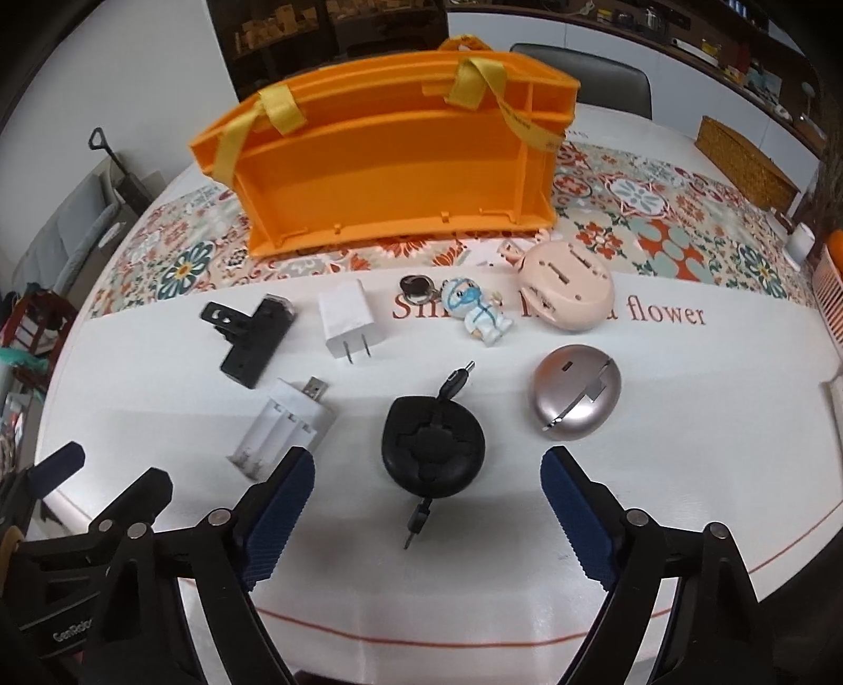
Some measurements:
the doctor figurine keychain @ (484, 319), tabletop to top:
0.03 m.
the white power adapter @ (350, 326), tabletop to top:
0.02 m.
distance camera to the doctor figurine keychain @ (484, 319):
0.21 m.
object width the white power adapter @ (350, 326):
0.03 m.
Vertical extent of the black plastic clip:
0.04 m.
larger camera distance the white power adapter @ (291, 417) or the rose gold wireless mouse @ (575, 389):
The white power adapter.
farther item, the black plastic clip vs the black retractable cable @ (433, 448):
The black plastic clip.
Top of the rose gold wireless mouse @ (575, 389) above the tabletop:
0.03 m.
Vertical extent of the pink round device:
0.04 m.
